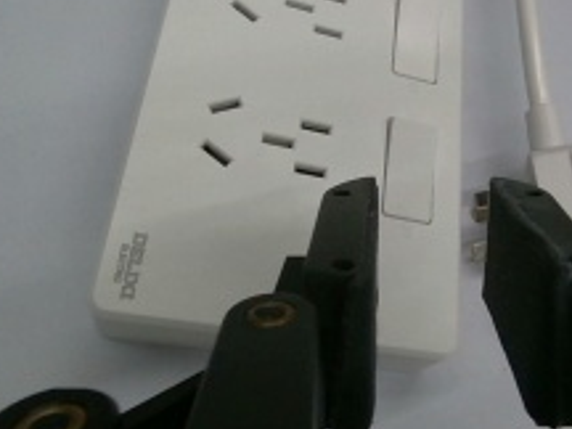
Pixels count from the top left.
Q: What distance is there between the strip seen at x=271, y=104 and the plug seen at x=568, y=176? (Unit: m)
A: 0.085
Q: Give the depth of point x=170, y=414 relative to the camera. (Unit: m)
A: 0.072
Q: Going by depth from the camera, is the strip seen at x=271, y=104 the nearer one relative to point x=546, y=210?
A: no
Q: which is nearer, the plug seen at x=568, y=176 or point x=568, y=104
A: plug seen at x=568, y=176
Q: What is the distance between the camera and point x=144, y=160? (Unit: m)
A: 0.145
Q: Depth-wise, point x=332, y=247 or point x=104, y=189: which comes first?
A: point x=332, y=247
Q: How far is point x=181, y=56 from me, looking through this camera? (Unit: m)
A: 0.156
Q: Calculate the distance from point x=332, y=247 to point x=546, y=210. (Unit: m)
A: 0.035
